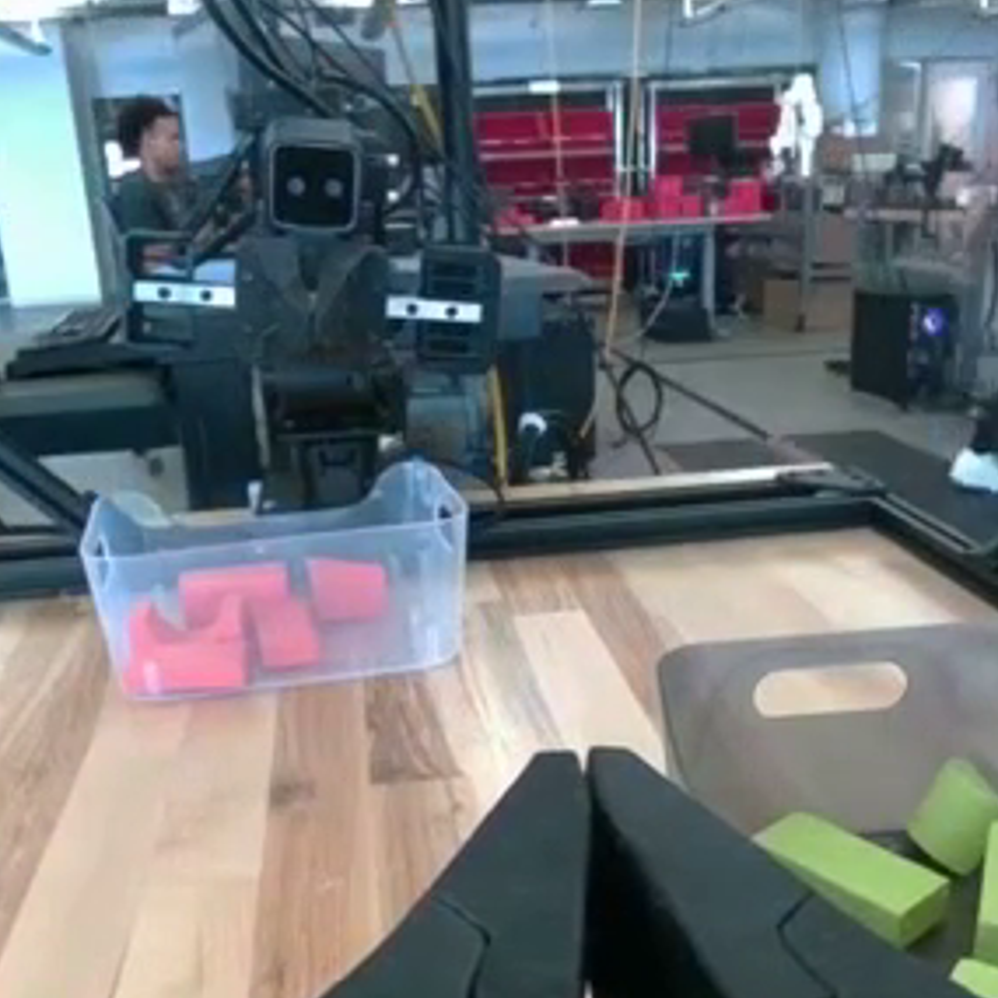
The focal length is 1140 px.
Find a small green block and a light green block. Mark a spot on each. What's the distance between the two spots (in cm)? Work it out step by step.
Small green block: at (961, 807), depth: about 39.9 cm
Light green block: at (884, 887), depth: about 37.0 cm
Gap across the image: about 4.3 cm
Depth gap = 39.9 - 37.0 = 2.9 cm
Distance = sqrt(gap across the image^2 + depth gap^2) = sqrt(4.3^2 + 2.9^2) = 5.2 cm
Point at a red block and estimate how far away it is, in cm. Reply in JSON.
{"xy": [344, 583], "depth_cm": 57.3}
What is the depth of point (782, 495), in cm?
82.1
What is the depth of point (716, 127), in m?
4.463
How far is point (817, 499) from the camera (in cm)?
80.3
